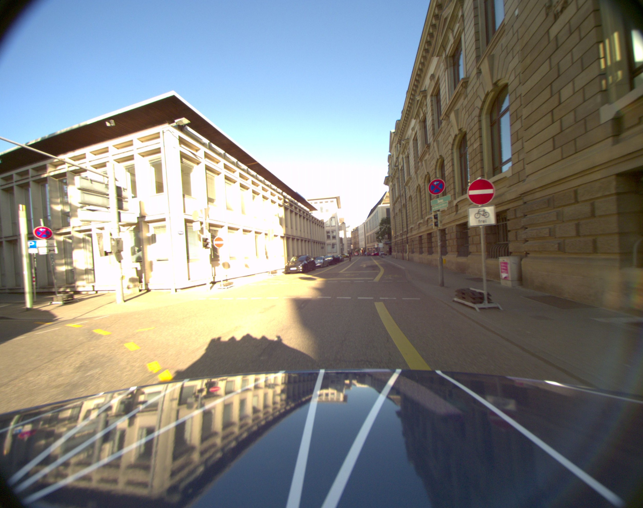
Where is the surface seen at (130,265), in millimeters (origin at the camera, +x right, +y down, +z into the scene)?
(-11124, 510, 13088)

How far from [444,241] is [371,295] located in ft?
34.6

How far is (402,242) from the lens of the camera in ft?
103

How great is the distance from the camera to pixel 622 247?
434 cm

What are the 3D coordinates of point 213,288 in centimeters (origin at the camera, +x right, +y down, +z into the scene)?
(-631, 184, 1302)

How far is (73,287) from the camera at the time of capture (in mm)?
14267

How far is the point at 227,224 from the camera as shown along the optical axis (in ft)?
52.5

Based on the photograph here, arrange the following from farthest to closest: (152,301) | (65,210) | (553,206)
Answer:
(65,210), (152,301), (553,206)

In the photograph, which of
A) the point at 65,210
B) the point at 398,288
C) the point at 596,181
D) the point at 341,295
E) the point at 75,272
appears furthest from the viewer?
the point at 65,210

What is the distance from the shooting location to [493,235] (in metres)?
9.56

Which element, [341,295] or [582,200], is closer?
[582,200]

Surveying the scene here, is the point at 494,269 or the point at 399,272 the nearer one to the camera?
the point at 494,269

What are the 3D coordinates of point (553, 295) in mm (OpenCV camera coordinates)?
(6042, 1008, 5925)

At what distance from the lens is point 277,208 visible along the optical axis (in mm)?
25320

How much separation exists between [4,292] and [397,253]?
41.9 m

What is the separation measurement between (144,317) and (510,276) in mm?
12122

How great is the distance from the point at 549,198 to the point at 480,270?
15.6 feet

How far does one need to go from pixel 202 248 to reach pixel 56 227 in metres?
10.0

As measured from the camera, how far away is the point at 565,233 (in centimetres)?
550

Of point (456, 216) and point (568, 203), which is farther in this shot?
point (456, 216)

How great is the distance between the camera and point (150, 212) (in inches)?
491

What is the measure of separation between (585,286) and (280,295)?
8.98 meters

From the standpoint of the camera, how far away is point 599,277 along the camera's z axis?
467 centimetres
